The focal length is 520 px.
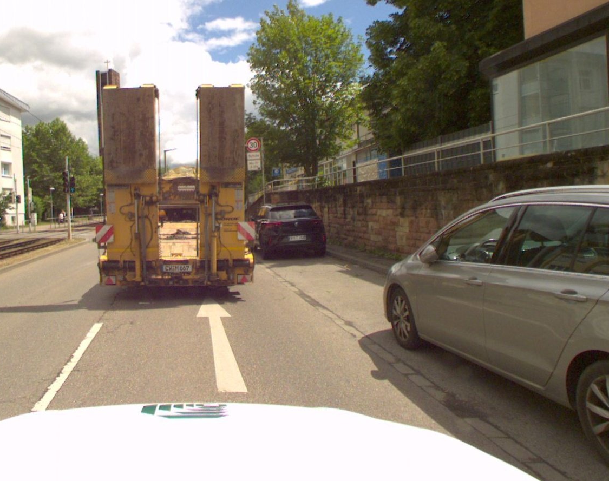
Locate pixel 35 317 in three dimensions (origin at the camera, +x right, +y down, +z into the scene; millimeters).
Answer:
(-3782, 1098, 6790)

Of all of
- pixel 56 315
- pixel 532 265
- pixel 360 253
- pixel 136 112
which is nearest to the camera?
pixel 532 265

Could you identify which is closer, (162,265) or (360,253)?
(162,265)

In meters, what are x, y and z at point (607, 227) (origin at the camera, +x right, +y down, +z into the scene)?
(1.67, -0.09, 3.57)

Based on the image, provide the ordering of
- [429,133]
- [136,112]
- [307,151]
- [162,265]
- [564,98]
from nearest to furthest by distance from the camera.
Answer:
[136,112] < [162,265] < [564,98] < [429,133] < [307,151]

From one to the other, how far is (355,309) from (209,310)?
2.08 meters

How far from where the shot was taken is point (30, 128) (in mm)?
59573

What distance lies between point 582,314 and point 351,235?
12469mm

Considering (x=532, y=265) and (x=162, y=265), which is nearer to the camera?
(x=532, y=265)

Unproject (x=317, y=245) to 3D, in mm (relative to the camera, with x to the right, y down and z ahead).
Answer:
(168, 105, 14906)

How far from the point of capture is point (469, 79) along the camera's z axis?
18.7m

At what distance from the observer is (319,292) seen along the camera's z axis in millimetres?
9283

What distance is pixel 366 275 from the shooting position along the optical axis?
440 inches

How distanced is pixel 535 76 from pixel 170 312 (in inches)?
407

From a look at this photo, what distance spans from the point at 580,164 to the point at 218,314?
4811 mm

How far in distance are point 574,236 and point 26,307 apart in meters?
7.07

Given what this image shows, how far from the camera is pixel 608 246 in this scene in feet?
11.7

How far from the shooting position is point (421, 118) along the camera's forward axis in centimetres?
1698

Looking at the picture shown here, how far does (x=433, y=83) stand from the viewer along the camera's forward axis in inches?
644

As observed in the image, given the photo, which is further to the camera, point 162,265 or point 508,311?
point 162,265

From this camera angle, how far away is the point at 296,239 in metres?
14.5

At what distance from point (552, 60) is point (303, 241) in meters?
6.79

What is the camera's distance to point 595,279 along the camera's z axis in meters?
3.61
